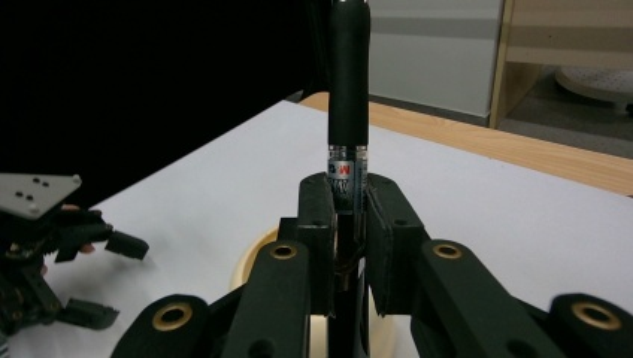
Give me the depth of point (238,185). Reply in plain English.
The camera is 45.3 centimeters from point (238,185).
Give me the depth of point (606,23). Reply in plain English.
The camera is 106.5 centimeters from point (606,23).
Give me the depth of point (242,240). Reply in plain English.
The camera is 36.7 centimeters from point (242,240).
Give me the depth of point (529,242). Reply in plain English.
The camera is 29.5 centimeters from point (529,242).
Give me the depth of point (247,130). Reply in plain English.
The camera is 58.4 centimeters from point (247,130).
